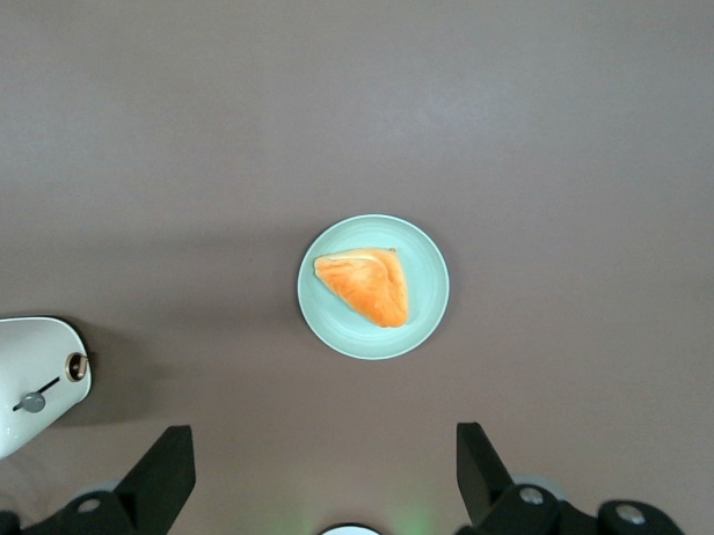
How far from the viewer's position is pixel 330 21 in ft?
1.761

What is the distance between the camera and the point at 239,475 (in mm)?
685

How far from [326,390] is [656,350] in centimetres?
47.7

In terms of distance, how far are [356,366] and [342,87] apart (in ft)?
1.235

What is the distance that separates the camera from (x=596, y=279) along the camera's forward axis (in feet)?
1.995

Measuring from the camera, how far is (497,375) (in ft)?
2.105

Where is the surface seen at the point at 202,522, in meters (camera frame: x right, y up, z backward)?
(-0.247, -0.408, -0.706)

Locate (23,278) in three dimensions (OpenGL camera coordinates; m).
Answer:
(-0.462, -0.015, -0.614)

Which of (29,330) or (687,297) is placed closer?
(29,330)

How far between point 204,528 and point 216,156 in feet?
1.905

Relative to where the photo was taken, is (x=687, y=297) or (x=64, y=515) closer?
(x=64, y=515)

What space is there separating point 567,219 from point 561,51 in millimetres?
209

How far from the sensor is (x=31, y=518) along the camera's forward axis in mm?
706

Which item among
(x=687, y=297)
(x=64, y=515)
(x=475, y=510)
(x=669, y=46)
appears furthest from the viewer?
(x=687, y=297)

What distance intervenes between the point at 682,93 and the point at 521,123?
203 millimetres

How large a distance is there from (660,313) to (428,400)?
34.7 cm

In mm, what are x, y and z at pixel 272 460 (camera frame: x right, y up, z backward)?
(-128, -294, -678)

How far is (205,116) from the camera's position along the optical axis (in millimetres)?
563

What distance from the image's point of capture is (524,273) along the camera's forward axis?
0.607 metres

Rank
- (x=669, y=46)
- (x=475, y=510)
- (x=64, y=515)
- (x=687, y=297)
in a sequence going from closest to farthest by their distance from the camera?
1. (x=64, y=515)
2. (x=475, y=510)
3. (x=669, y=46)
4. (x=687, y=297)

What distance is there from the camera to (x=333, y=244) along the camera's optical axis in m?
0.590

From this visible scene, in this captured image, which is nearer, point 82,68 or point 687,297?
point 82,68

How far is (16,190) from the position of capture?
1.922 feet
